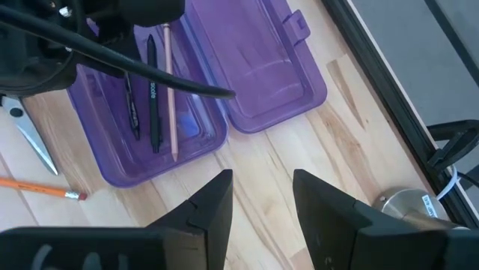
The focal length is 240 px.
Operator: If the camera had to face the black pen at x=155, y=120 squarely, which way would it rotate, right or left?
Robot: Left.
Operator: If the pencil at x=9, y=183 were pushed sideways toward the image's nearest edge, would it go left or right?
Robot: Left.
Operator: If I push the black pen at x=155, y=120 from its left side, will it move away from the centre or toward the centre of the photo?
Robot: Toward the centre.
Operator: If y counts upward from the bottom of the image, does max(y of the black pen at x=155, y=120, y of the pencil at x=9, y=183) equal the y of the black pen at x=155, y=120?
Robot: Yes.
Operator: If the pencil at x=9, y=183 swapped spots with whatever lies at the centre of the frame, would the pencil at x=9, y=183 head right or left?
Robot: Right.
